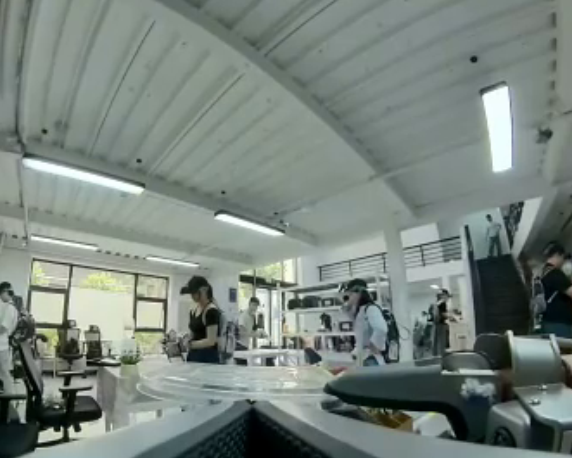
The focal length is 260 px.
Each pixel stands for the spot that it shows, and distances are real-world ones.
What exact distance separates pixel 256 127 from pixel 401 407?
272.7 cm

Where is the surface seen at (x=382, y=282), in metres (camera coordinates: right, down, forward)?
(1.691, 0.885, 4.410)

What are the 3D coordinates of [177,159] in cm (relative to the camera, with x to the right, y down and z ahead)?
(-123.4, -83.7, 289.4)

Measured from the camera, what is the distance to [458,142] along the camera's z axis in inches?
109.88

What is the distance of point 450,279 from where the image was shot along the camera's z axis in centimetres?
567.4

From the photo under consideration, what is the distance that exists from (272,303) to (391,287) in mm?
2295

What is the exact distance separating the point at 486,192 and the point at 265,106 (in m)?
3.58

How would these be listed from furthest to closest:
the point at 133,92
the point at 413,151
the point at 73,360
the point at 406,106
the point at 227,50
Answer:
the point at 73,360 > the point at 413,151 > the point at 406,106 > the point at 133,92 > the point at 227,50

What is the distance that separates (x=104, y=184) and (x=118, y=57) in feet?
4.29

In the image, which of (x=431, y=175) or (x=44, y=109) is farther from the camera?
(x=431, y=175)

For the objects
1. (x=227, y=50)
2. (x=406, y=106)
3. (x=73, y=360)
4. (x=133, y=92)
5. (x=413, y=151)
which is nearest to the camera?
(x=227, y=50)

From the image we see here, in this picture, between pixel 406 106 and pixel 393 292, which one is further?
pixel 393 292

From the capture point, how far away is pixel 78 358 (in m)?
3.94

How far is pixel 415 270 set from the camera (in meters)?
5.95

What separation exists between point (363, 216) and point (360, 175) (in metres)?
1.38

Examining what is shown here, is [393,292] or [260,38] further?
[393,292]

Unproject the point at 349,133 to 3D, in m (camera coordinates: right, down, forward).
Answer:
(0.660, -0.982, 2.705)

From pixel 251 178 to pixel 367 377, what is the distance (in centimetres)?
340.0

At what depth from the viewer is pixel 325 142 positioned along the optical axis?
2.86 metres

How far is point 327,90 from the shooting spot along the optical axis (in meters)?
2.22

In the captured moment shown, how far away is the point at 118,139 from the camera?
239.8 cm

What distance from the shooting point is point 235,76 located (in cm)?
202.0

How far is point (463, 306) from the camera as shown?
17.720ft
